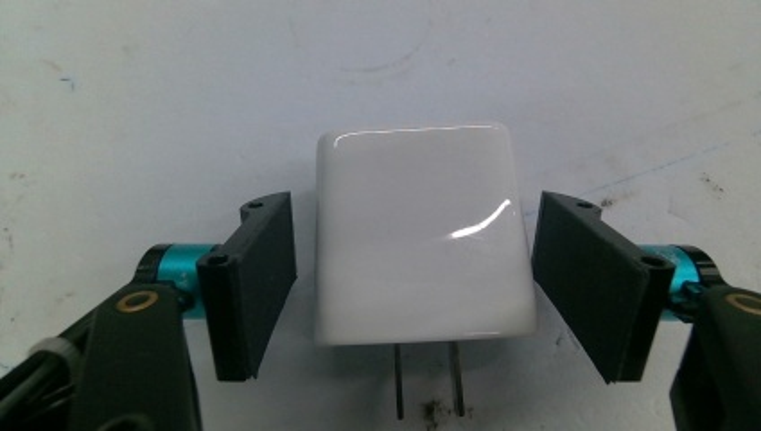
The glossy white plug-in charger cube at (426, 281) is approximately 4.2 centimetres in width.
